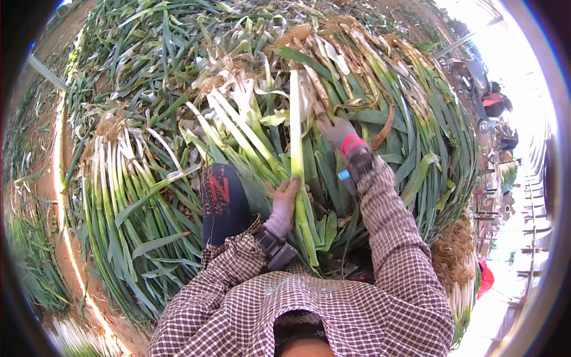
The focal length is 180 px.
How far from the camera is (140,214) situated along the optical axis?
0.587 m

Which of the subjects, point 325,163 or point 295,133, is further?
point 325,163

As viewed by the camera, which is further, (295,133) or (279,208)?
(295,133)

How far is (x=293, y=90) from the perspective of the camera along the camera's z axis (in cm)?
50.7

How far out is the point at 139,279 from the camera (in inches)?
21.39

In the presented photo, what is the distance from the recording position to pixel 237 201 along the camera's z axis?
38.2 cm

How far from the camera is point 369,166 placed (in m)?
0.351

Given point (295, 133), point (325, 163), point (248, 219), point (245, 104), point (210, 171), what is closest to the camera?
point (210, 171)

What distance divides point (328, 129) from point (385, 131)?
0.192 meters

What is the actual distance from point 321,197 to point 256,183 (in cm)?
21.5

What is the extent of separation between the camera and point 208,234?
1.158ft

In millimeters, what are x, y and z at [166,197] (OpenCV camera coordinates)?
(-504, 79, 706)

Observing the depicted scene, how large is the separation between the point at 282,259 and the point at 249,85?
642mm

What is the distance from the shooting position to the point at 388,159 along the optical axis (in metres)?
0.448

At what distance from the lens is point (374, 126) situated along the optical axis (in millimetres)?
493

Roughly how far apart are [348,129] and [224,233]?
1.215ft

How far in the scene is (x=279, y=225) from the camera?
378 millimetres

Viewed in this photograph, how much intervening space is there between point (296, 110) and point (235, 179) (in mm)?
259

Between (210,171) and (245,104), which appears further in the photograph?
(245,104)

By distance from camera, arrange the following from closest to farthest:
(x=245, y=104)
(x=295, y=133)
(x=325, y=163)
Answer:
(x=295, y=133), (x=325, y=163), (x=245, y=104)

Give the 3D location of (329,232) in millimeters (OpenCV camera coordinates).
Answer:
(138, 143, 472)

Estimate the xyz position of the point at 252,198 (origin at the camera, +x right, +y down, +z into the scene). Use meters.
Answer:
(-0.080, 0.056, 0.550)

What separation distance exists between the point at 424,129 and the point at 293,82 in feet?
1.547
